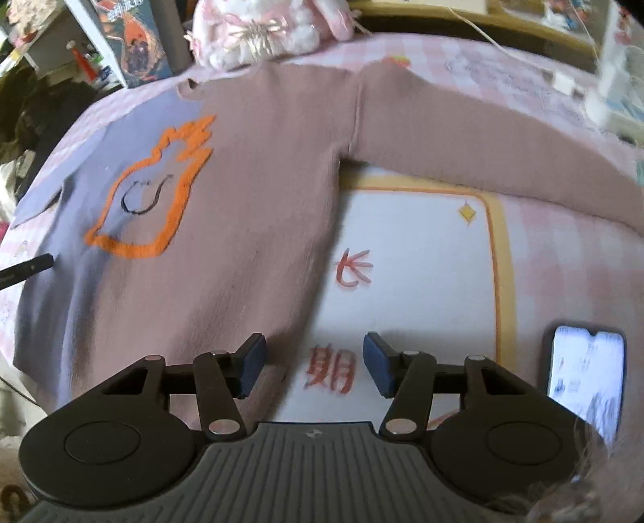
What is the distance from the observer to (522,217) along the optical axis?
171mm

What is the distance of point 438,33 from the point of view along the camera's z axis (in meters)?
0.309

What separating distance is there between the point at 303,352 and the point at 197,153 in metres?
0.211

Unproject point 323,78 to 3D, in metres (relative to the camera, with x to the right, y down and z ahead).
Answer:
(0.013, -0.196, 0.266)

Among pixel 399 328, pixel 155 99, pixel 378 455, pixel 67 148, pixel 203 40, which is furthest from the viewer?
pixel 67 148

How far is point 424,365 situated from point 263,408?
10.6 centimetres

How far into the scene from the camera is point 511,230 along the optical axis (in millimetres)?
169

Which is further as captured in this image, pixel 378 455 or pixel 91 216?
pixel 91 216

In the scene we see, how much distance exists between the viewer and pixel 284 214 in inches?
8.08

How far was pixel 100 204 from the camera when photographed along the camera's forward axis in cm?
27.3

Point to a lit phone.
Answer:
[584, 382]

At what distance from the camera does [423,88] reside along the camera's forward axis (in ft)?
0.731

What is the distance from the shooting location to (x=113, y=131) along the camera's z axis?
342 millimetres

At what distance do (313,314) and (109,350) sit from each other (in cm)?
15.3

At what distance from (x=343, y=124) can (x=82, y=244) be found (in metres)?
0.280

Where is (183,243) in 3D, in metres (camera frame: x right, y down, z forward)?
(-0.097, -0.019, 0.215)

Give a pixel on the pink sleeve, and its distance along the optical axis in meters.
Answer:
(495, 145), 0.191 meters

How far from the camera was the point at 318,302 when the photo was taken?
179 mm

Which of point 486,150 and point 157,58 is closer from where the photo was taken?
point 486,150
